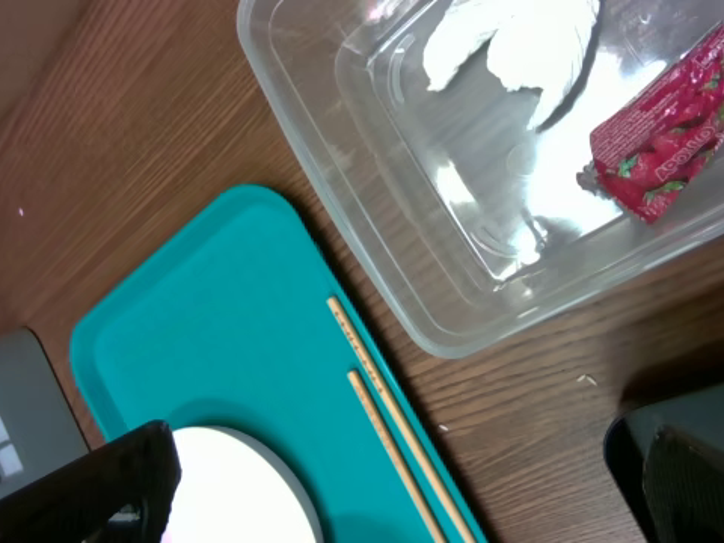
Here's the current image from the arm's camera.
In an unaltered print of this photo, which half, left or right, should you tell a friend to check for the red wrapper located at (x=656, y=142)?
Answer: Right.
If a laser pointer held at the red wrapper located at (x=656, y=142) put its dot on the wooden stick located at (x=364, y=356), in which direction across the image was it shining, left or right?
Answer: Left.
Rotate this image 180 degrees: would the red wrapper located at (x=656, y=142) then appear higher than the wooden stick located at (x=364, y=356)?
Answer: No.
Which statement about distance from the camera is true: the red wrapper located at (x=656, y=142) is nearer or the wooden stick located at (x=364, y=356) is nearer?
Answer: The red wrapper is nearer.
